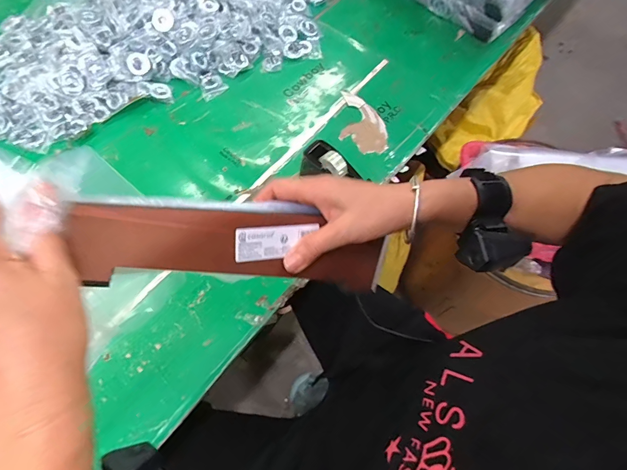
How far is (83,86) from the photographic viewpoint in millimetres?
615

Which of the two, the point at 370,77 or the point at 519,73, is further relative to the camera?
the point at 519,73

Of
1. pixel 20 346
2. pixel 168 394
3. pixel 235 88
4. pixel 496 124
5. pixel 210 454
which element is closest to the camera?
pixel 20 346

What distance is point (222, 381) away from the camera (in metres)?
1.006

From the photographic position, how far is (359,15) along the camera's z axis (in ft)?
2.466

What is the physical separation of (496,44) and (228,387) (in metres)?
1.019

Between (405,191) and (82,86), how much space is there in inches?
22.97

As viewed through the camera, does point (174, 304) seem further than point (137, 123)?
No

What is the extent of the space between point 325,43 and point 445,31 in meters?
0.239

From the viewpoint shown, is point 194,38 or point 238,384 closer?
point 194,38

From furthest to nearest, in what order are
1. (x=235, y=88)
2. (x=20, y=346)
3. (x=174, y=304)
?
(x=235, y=88)
(x=174, y=304)
(x=20, y=346)

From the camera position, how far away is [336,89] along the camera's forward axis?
661 mm

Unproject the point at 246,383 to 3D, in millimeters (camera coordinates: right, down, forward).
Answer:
(-185, 410, 1023)

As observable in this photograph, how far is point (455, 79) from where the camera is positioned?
671 millimetres

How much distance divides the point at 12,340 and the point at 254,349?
0.887 meters

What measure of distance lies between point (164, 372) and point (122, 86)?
0.470 metres

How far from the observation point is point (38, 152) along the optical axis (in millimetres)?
591

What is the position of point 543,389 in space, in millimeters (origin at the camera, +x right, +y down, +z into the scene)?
(207, 139, 335)

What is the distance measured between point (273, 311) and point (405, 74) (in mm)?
484

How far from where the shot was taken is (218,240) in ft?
1.005

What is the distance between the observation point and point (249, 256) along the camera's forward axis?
32.2 centimetres

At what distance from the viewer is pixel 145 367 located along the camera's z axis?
470 millimetres

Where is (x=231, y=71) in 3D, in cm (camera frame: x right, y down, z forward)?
(-14.6, -29.2, 66.2)
